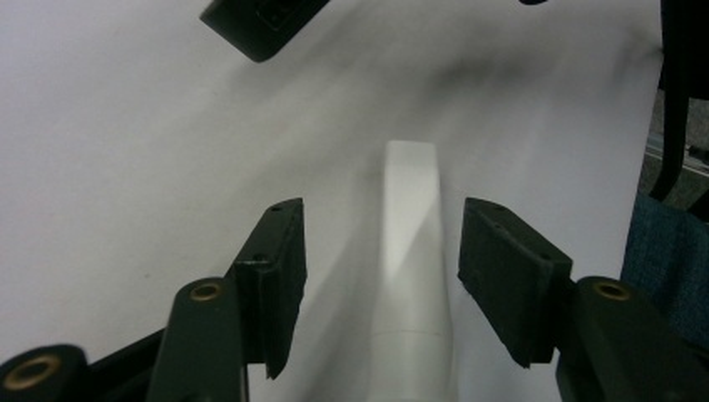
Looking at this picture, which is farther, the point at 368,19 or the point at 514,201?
the point at 368,19

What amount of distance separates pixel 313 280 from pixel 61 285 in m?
0.089

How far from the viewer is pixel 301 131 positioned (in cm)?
17.2

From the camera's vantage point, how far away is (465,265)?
10.9cm

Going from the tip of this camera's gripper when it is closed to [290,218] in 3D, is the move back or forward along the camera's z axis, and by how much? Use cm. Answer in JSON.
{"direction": "back", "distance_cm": 2.7}

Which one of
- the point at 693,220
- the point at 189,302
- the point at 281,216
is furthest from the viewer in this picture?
the point at 693,220

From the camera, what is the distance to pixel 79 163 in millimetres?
157

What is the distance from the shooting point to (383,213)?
0.126 metres

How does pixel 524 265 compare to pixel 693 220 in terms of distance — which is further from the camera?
pixel 693 220

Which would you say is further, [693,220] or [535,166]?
[693,220]

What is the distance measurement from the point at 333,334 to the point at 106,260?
0.089m

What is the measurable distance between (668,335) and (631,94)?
187 mm

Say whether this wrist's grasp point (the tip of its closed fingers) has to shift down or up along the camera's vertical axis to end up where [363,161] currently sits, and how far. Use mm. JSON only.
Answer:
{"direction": "up", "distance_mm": 25}

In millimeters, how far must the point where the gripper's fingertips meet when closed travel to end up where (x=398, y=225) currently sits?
8

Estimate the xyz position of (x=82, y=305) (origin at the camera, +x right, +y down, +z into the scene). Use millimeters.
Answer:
(-93, 36, 124)

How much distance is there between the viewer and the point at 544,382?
116 millimetres

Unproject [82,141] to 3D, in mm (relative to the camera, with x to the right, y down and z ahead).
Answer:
(-123, -27, 164)

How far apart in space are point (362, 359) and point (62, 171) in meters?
0.147

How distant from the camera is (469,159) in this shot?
0.165 meters

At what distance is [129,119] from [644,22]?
1.013 feet

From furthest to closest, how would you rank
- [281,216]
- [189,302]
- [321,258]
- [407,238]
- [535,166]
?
[535,166] > [321,258] > [407,238] > [281,216] > [189,302]

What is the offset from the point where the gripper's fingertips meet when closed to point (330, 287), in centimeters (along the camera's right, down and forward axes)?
(-1.8, 2.3, 1.7)

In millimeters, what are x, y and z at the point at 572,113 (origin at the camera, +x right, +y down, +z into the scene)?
(112, -45, 184)

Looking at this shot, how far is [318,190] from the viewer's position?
6.05 inches

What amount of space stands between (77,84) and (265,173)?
0.380ft

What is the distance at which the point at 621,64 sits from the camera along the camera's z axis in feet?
0.679

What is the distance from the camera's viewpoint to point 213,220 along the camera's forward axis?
144mm
